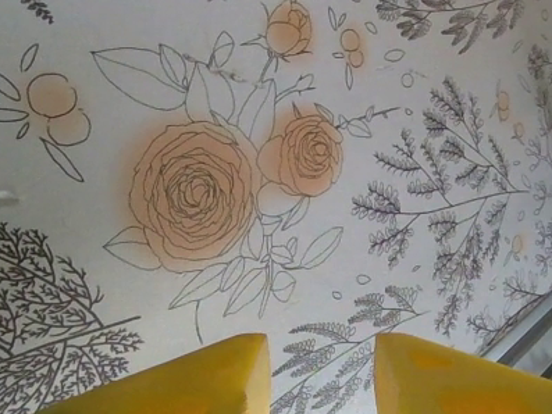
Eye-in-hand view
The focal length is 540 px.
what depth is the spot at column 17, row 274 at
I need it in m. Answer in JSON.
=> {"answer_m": 0.124}
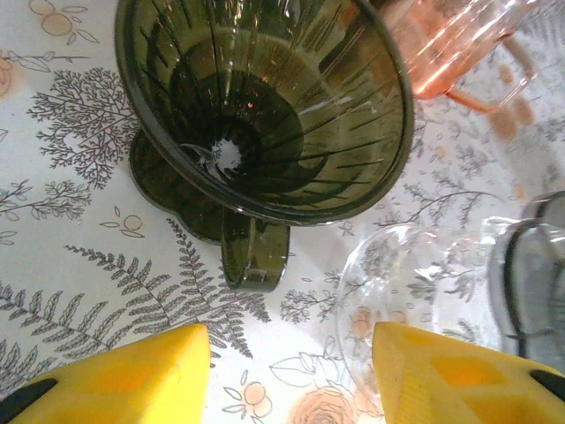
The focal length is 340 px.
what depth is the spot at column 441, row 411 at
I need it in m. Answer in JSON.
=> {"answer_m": 0.055}
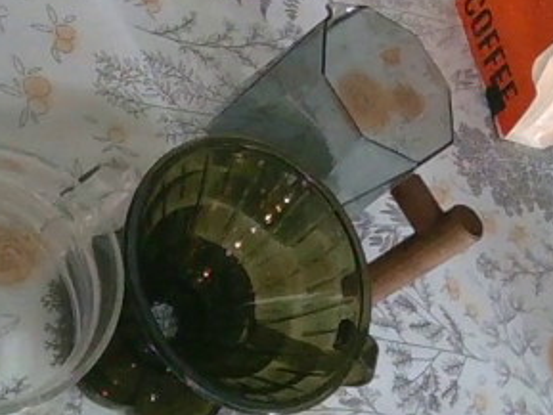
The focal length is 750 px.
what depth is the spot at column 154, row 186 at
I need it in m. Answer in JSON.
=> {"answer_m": 0.264}
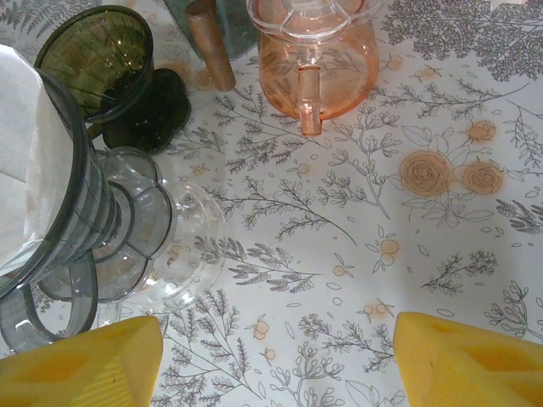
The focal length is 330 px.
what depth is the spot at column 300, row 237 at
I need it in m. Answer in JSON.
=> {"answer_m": 0.269}
